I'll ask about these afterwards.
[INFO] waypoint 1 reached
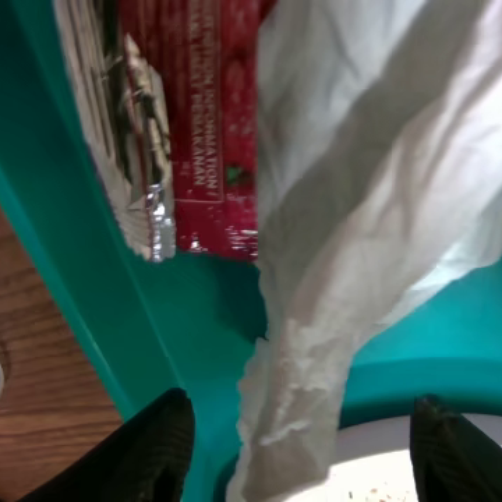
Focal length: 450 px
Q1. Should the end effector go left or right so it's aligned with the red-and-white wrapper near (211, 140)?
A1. left

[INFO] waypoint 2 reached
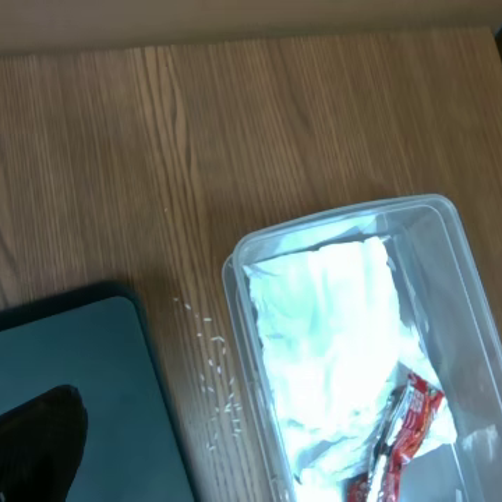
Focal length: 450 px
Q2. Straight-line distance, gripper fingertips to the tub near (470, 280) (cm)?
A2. 30.1

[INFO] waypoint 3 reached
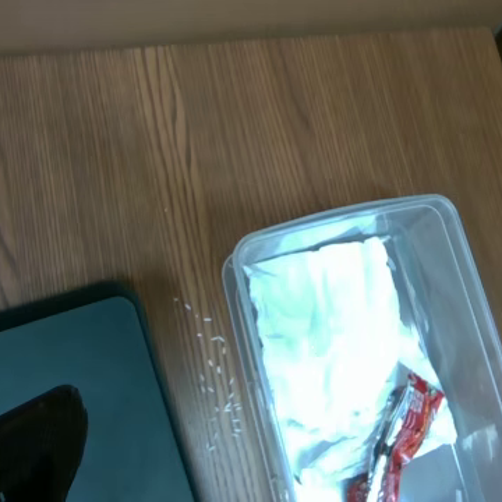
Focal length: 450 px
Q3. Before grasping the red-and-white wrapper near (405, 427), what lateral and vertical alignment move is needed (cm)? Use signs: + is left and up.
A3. -8.8, -24.1

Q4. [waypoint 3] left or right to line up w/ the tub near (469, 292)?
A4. right

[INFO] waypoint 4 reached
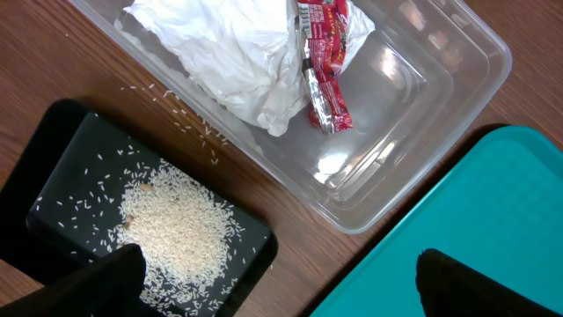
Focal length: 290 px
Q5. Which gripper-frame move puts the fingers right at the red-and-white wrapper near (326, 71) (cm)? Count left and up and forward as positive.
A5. -4.1, 2.9, 20.7

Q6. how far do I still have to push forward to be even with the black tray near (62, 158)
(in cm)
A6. 21.7

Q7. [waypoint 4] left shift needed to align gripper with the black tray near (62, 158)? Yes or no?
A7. yes

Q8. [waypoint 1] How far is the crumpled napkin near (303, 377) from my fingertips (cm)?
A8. 1.3

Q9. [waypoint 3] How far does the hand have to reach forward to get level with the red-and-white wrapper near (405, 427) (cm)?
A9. 21.9

